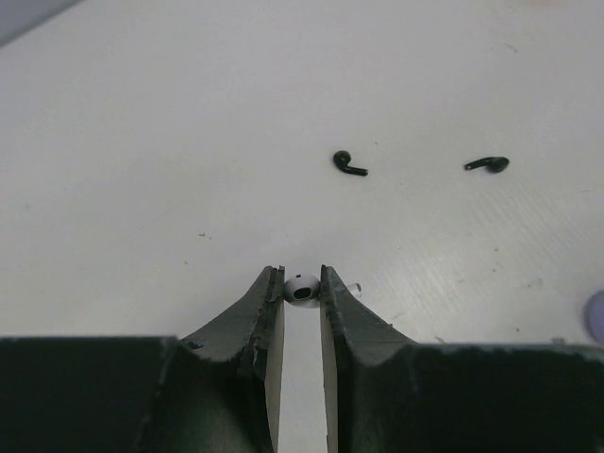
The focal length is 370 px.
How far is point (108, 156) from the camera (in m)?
0.34
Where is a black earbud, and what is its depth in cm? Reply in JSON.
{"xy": [495, 164], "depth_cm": 30.2}
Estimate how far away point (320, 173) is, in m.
0.32
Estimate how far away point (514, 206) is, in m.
0.30
